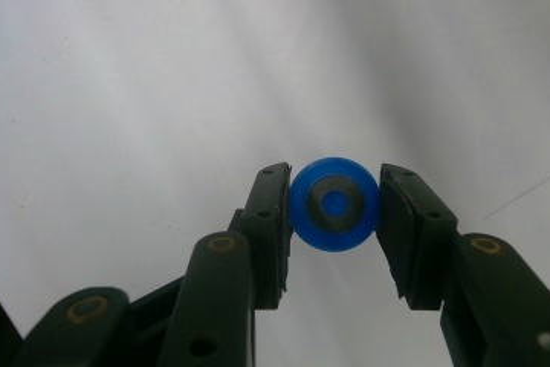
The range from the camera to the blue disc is 0.09 metres.
